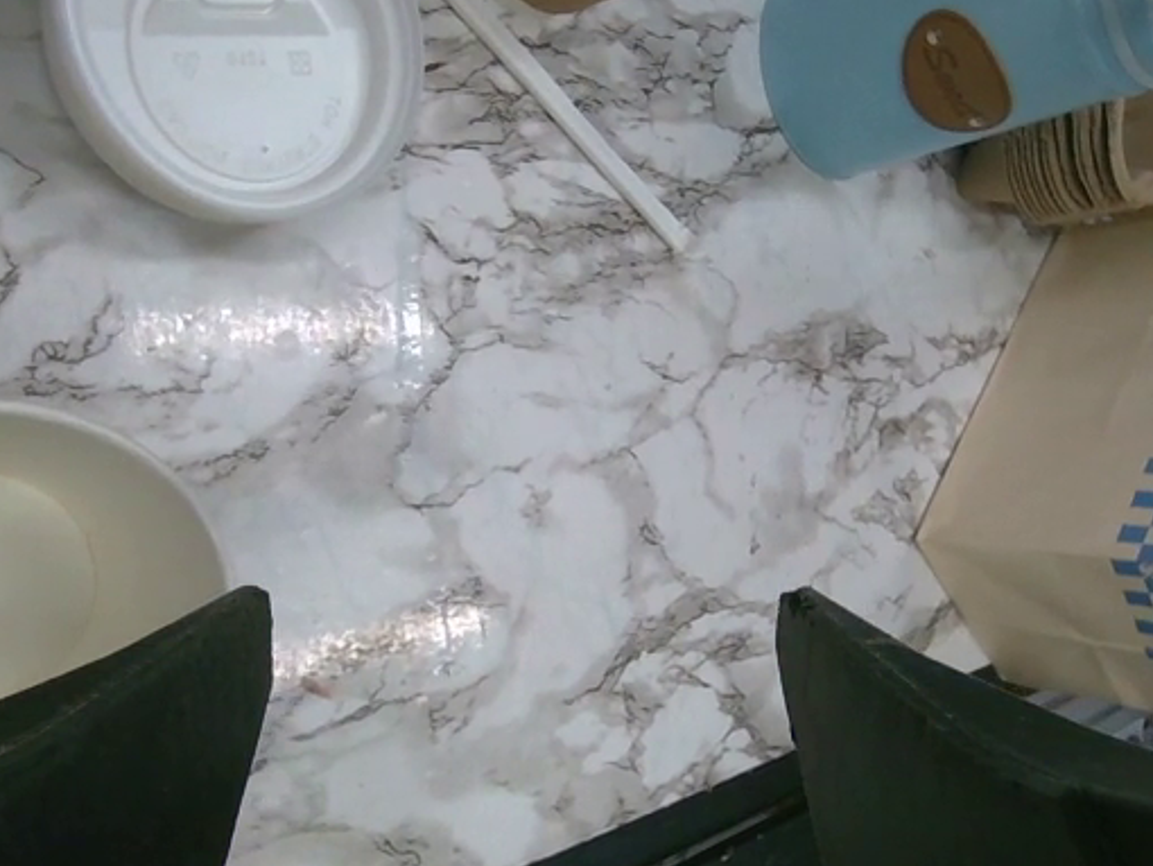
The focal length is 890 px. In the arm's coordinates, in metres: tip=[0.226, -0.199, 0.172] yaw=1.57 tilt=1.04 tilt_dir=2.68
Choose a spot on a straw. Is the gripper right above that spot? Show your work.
Straw: at (493, 35)
Going straight down, the gripper lands at: (232, 564)
Gap right in the picture: about 0.091 m
Gap up in the picture: about 0.191 m
Picture right, in the arm's axes = (cos(yaw), sin(yaw)) = (cos(1.57), sin(1.57)) = (0.001, 1.000)
Picture up, in the arm's axes = (-sin(yaw), cos(yaw)) = (-1.000, 0.001)
Move = gap right * picture right + gap up * picture up = 0.091 * (0.001, 1.000) + 0.191 * (-1.000, 0.001) = (-0.191, 0.091) m
Target = tip + move = (0.226, -0.199) + (-0.191, 0.091) = (0.035, -0.108) m
Length of the move = sqrt((-0.191)^2 + 0.091^2) = 0.212 m
Lined up (within 0.02 m)? 0.212 >= 0.02, so no
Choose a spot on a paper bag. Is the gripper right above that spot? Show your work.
Paper bag: at (1102, 539)
Going straight down, the gripper lands at: (232, 564)
Gap right in the picture: about 0.395 m
Gap up in the picture: about 0.001 m
Picture right, in the arm's axes = (cos(yaw), sin(yaw)) = (cos(1.57), sin(1.57)) = (0.001, 1.000)
Picture up, in the arm's axes = (-sin(yaw), cos(yaw)) = (-1.000, 0.001)
Move = gap right * picture right + gap up * picture up = 0.395 * (0.001, 1.000) + 0.001 * (-1.000, 0.001) = (-0.001, 0.395) m
Target = tip + move = (0.226, -0.199) + (-0.001, 0.395) = (0.225, 0.196) m
Length of the move = sqrt((-0.001)^2 + 0.395^2) = 0.395 m
Lined up (within 0.02 m)? 0.395 >= 0.02, so no
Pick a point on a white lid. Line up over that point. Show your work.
White lid: at (243, 80)
Going straight down, the gripper lands at: (232, 564)
Gap right in the picture: about -0.011 m
Gap up in the picture: about 0.132 m
Picture right, in the arm's axes = (cos(yaw), sin(yaw)) = (cos(1.57), sin(1.57)) = (0.001, 1.000)
Picture up, in the arm's axes = (-sin(yaw), cos(yaw)) = (-1.000, 0.001)
Move = gap right * picture right + gap up * picture up = -0.011 * (0.001, 1.000) + 0.132 * (-1.000, 0.001) = (-0.132, -0.011) m
Target = tip + move = (0.226, -0.199) + (-0.132, -0.011) = (0.094, -0.210) m
Length of the move = sqrt((-0.132)^2 + (-0.011)^2) = 0.132 m
Lined up before moving (within 0.02 m)? 0.132 >= 0.02, so no
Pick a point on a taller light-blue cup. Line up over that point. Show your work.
Taller light-blue cup: at (905, 53)
Going straight down, the gripper lands at: (232, 564)
Gap right in the picture: about 0.248 m
Gap up in the picture: about 0.206 m
Picture right, in the arm's axes = (cos(yaw), sin(yaw)) = (cos(1.57), sin(1.57)) = (0.001, 1.000)
Picture up, in the arm's axes = (-sin(yaw), cos(yaw)) = (-1.000, 0.001)
Move = gap right * picture right + gap up * picture up = 0.248 * (0.001, 1.000) + 0.206 * (-1.000, 0.001) = (-0.206, 0.248) m
Target = tip + move = (0.226, -0.199) + (-0.206, 0.248) = (0.020, 0.049) m
Length of the move = sqrt((-0.206)^2 + 0.248^2) = 0.322 m
Lined up before moving (within 0.02 m)? 0.322 >= 0.02, so no
